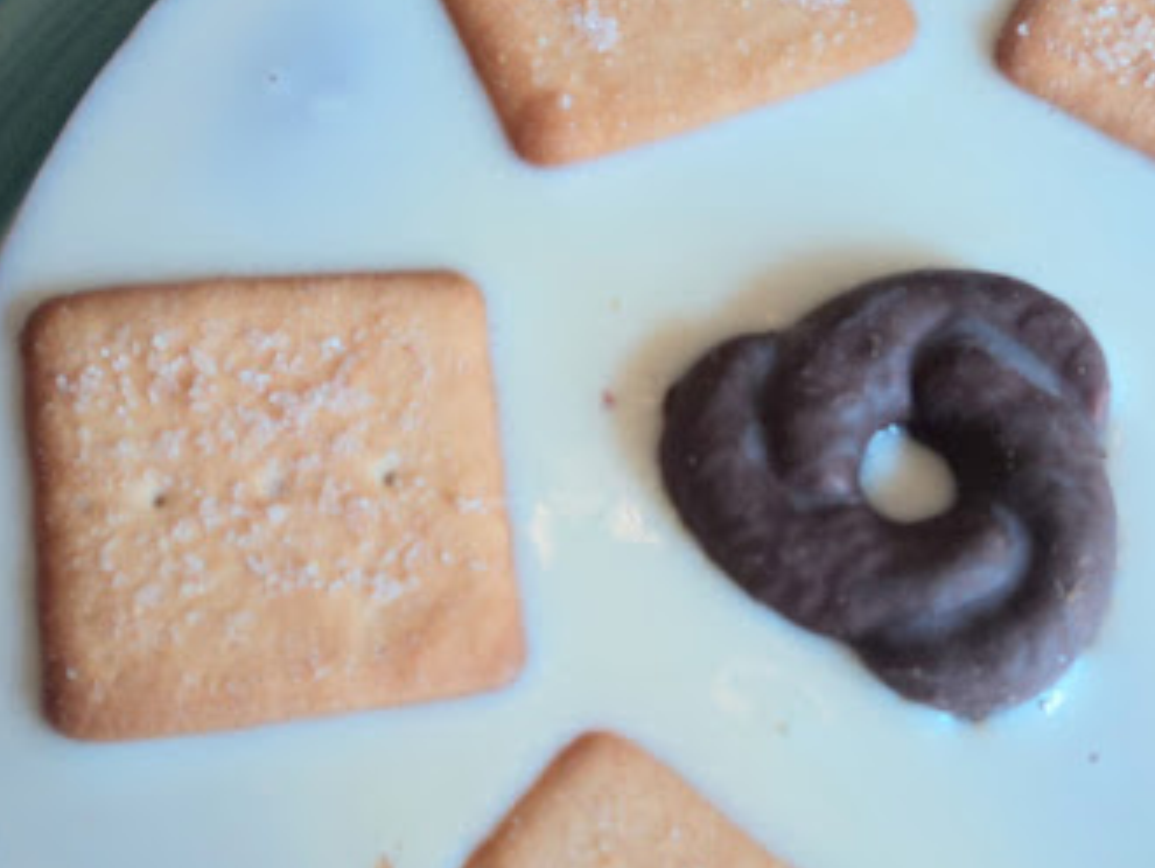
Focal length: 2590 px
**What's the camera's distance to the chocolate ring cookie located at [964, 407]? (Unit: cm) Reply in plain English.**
The distance from the camera to the chocolate ring cookie located at [964, 407] is 27.0 centimetres.

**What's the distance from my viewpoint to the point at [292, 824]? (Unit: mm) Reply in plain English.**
In camera coordinates, the point at [292, 824] has a depth of 263 millimetres.

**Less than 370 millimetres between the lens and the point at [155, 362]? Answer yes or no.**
yes

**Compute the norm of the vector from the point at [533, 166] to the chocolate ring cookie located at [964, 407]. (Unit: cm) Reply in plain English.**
The segment joining the point at [533, 166] and the chocolate ring cookie located at [964, 407] has a length of 5.4 centimetres.

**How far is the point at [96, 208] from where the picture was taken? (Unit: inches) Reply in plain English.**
The distance from the camera to the point at [96, 208] is 11.0 inches.

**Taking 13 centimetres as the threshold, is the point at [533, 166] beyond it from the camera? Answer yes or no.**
yes

